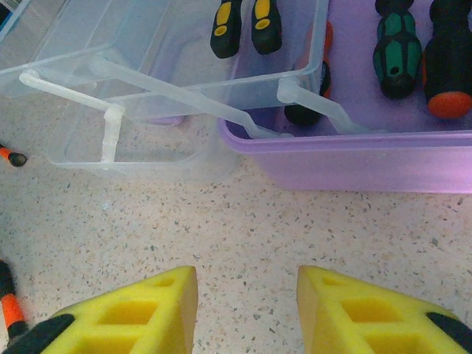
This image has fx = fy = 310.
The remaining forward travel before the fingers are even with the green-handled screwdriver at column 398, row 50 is 0.144 m.
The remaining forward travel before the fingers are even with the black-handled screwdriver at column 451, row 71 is 0.117 m.
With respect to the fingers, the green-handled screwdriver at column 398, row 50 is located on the right.
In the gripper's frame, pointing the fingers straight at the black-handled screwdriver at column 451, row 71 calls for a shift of 0.119 m to the right and 0.044 m up.
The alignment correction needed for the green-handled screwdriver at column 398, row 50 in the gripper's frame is 0.099 m to the right and 0.053 m up.
